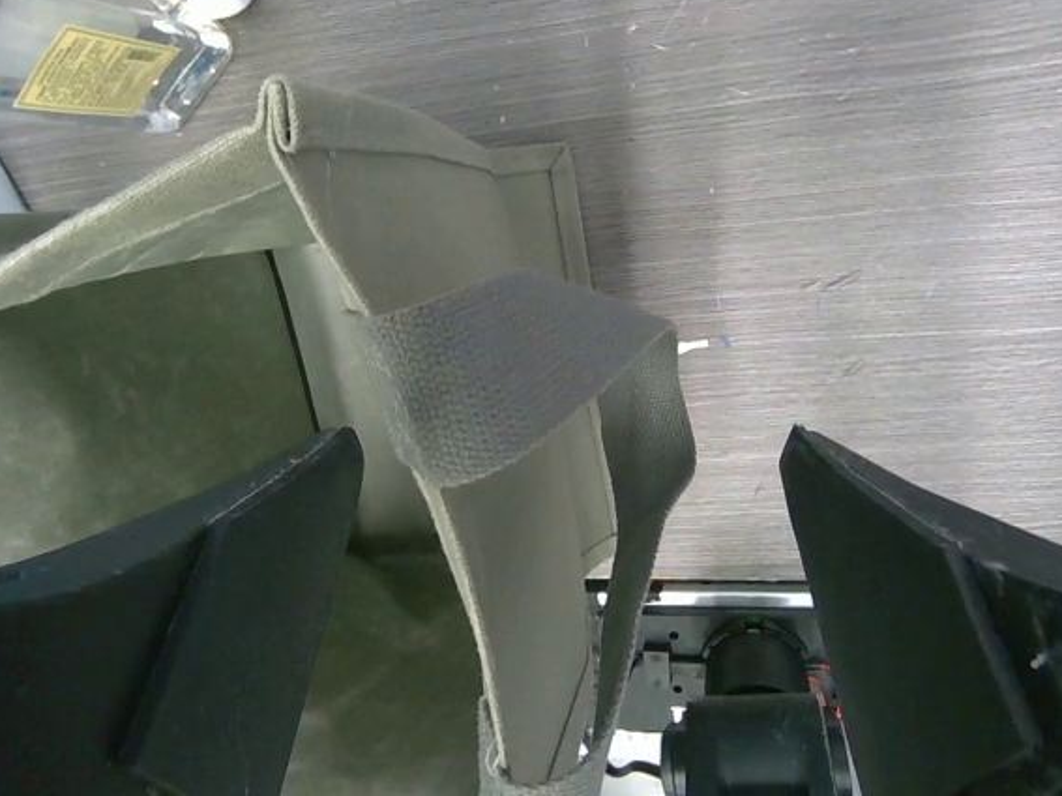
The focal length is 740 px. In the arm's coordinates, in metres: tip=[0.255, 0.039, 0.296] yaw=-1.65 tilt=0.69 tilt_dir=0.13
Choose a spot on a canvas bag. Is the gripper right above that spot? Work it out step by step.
Canvas bag: pixel (501, 388)
Where the gripper would land: (599, 393)
Gap right in the image ≈ -0.018 m
Gap up in the image ≈ 0.008 m
Image right, in the arm's axes = (cos(yaw), sin(yaw)) = (cos(-1.65), sin(-1.65)) = (-0.079, -0.997)
Image up, in the arm's axes = (-sin(yaw), cos(yaw)) = (0.997, -0.079)
Move = gap right · image right + gap up · image up = -0.018 · (-0.079, -0.997) + 0.008 · (0.997, -0.079) = (0.009, 0.017) m
Goal = tip + move = (0.255, 0.039) + (0.009, 0.017) = (0.264, 0.056) m
Distance to move = √(0.009² + 0.017²) = 0.019 m
Lined up (within 0.02 m)? 0.019 < 0.02, so yes
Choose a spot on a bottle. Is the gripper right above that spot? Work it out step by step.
Bottle: pixel (100, 45)
Where the gripper would land: (599, 393)
Gap right in the image ≈ -0.264 m
Gap up in the image ≈ 0.123 m
Image right, in the arm's axes = (cos(yaw), sin(yaw)) = (cos(-1.65), sin(-1.65)) = (-0.079, -0.997)
Image up, in the arm's axes = (-sin(yaw), cos(yaw)) = (0.997, -0.079)
Move = gap right · image right + gap up · image up = -0.264 · (-0.079, -0.997) + 0.123 · (0.997, -0.079) = (0.143, 0.253) m
Goal = tip + move = (0.255, 0.039) + (0.143, 0.253) = (0.398, 0.292) m
Distance to move = √(0.143² + 0.253²) = 0.291 m
Lined up (within 0.02 m)? 0.291 ≥ 0.02, so no
